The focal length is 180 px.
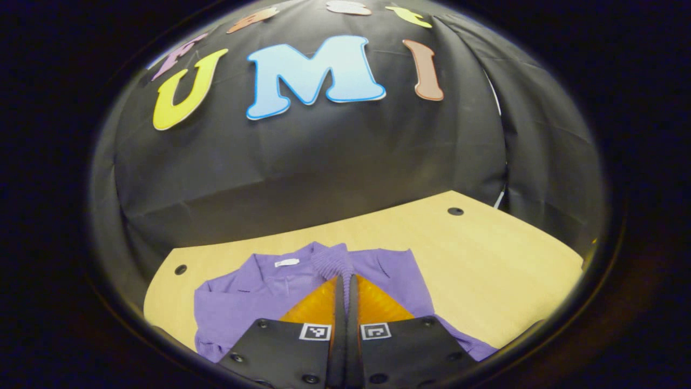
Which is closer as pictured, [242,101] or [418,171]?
[242,101]

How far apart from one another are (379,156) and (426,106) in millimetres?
266

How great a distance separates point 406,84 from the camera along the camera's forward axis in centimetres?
40.6

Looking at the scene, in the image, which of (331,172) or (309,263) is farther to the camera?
(331,172)

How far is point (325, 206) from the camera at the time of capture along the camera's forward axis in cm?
53.5

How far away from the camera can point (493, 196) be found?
59.6cm

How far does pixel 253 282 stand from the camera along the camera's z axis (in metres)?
0.310

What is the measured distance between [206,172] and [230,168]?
0.308 feet

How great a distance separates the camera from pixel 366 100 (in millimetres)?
415

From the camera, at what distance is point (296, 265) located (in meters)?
0.367

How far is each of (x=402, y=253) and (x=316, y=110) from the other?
1.475ft

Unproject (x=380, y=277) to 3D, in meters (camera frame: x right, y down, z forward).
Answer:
(0.067, 0.171, 0.293)

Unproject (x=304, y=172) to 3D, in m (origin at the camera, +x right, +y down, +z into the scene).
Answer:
(-0.114, -0.086, 0.473)

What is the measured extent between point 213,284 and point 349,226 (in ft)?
1.425

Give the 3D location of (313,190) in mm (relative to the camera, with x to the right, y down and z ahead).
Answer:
(-94, -26, 504)

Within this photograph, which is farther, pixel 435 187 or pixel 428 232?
pixel 435 187

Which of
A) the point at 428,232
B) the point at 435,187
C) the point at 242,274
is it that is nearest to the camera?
the point at 242,274

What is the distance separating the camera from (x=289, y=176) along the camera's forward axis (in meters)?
0.468

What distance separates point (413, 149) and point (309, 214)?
0.410 meters

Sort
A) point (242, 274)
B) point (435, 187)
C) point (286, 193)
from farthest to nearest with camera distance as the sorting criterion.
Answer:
point (435, 187) → point (286, 193) → point (242, 274)

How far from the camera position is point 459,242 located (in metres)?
0.334

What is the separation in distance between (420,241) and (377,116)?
0.404m

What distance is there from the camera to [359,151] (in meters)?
0.480
